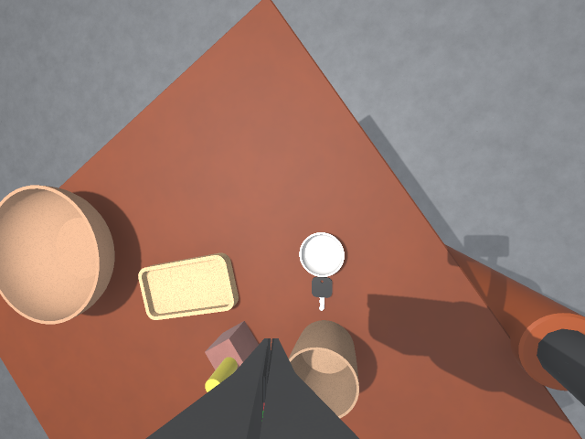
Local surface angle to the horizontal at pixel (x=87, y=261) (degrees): 0°
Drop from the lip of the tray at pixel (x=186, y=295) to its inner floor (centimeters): 1.1 cm
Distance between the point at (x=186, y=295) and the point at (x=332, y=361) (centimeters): 22.7 cm
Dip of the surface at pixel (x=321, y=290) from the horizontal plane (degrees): 0°
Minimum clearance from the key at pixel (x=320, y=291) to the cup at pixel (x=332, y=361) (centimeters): 1.4 cm
